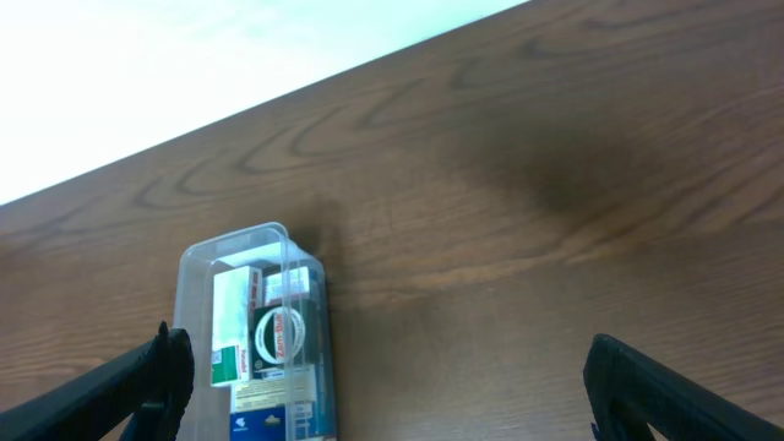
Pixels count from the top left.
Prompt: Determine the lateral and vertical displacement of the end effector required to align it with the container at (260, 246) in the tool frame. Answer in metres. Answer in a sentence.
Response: Shift 0.144 meters left and 0.139 meters down.

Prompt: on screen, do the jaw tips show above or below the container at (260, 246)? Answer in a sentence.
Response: In the image, the jaw tips are below the container at (260, 246).

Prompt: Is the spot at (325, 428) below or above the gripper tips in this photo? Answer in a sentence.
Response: In the photo, the spot at (325, 428) is below the gripper tips.

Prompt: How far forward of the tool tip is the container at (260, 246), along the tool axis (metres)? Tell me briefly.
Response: Close to 0.314 meters.

